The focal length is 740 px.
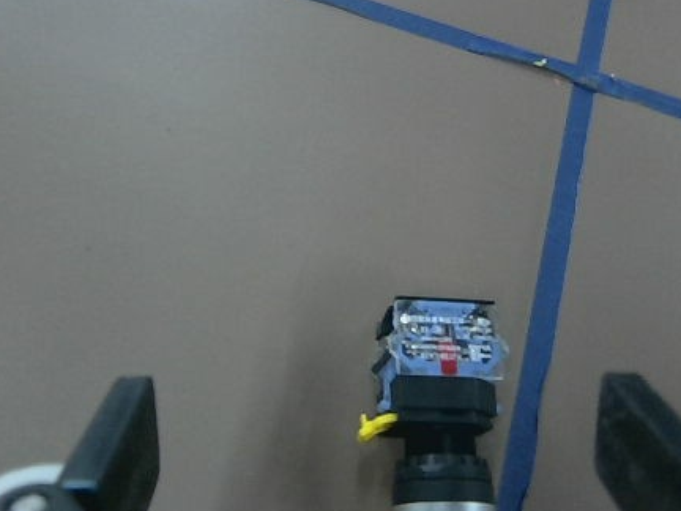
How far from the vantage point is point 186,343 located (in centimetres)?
24.1

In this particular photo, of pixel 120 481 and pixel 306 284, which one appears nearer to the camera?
pixel 120 481

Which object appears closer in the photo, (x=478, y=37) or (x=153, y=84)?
(x=153, y=84)

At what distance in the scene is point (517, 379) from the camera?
0.257 meters

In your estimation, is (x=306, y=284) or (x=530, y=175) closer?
(x=306, y=284)

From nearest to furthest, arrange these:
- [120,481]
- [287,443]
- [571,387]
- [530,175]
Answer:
1. [120,481]
2. [287,443]
3. [571,387]
4. [530,175]

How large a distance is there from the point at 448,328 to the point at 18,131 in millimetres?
163

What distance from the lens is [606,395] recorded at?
143 mm

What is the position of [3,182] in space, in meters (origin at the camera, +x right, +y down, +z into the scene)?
(-0.115, -0.025, 0.249)

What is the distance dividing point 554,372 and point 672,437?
0.141m

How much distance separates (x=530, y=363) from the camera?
260 millimetres

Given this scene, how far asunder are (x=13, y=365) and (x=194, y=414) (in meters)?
0.058

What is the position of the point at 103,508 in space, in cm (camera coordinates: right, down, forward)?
(-3.6, 3.9, 11.4)

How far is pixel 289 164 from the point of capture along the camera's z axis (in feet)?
0.884

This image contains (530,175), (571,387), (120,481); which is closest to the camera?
(120,481)

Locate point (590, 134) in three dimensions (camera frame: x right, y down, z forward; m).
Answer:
(0.100, -0.049, 0.297)

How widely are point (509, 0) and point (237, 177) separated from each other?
0.145 m

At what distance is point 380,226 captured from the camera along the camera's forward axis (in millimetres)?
267

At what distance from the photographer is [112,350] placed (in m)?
0.236

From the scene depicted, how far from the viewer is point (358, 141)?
27.8 cm

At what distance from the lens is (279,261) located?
0.256 meters

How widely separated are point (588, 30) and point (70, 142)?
0.714 feet

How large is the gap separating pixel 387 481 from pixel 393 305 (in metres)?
0.056
